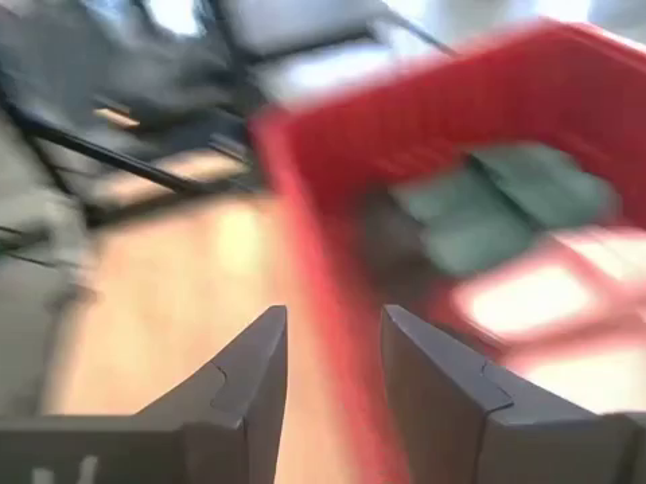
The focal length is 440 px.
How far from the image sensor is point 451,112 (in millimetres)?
653

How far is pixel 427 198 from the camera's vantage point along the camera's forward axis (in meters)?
0.676

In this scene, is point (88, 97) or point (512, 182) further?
point (88, 97)

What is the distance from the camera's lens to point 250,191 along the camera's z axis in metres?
0.837

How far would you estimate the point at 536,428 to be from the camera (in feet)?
0.167

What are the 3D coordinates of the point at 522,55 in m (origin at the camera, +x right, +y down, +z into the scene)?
(0.276, -0.258, 0.617)

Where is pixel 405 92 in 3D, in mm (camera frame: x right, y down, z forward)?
(116, -212, 623)

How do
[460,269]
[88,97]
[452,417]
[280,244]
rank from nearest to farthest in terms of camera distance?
[452,417] < [460,269] < [280,244] < [88,97]

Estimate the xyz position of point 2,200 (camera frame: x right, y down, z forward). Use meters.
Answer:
(-2.136, -0.274, 2.761)

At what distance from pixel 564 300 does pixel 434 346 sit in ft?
1.555

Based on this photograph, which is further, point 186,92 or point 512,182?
point 186,92

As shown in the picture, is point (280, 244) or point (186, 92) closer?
point (280, 244)

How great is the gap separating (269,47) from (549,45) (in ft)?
2.006

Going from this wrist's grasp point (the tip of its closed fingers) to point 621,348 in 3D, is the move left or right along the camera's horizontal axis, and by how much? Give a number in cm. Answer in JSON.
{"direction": "right", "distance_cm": 28.6}

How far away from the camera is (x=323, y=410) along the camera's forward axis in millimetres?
495

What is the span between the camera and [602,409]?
0.402 metres

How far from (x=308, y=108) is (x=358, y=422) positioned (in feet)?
1.502

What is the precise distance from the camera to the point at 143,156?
1114 mm

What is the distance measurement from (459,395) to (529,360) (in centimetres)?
44.2

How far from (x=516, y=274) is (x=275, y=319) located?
0.499m

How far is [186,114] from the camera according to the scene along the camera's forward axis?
1088 mm

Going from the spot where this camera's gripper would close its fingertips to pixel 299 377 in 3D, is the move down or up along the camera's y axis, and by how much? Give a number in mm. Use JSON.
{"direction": "down", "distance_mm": 147}

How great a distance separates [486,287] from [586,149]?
0.275m

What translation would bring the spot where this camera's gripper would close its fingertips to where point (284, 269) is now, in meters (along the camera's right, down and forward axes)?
(-0.064, 0.023, 0.565)

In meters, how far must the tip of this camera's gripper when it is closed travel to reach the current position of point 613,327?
0.458

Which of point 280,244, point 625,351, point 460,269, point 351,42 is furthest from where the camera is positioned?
point 351,42

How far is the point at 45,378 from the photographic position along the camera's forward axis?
598 mm
